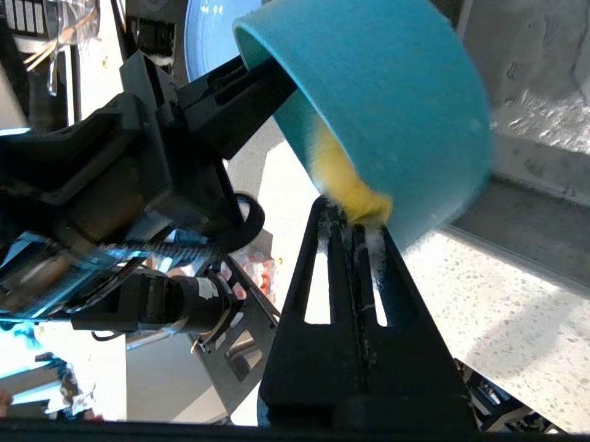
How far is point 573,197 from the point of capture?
431 mm

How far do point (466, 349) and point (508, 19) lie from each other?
384 mm

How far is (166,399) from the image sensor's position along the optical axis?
1.881 meters

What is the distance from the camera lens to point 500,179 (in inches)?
19.23

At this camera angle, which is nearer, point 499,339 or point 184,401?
point 499,339

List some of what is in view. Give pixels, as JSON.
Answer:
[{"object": "sponge", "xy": [351, 185]}]

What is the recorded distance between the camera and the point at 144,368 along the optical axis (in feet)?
6.384

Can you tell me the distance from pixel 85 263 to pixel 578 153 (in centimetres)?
48.6

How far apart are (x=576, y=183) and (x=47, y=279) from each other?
1.644 ft

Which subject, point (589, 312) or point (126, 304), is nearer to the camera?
point (589, 312)

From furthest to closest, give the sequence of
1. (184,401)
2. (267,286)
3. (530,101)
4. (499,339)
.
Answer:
(184,401), (267,286), (530,101), (499,339)

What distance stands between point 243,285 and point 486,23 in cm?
50.0

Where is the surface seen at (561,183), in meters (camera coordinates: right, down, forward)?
(0.306, -0.043, 0.440)

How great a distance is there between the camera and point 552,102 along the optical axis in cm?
43.6

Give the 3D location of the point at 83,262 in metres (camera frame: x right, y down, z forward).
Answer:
(-0.105, 0.021, 0.200)

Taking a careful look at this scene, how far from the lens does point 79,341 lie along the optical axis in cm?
159.6

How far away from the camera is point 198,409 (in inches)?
76.35

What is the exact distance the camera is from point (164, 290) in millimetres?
550
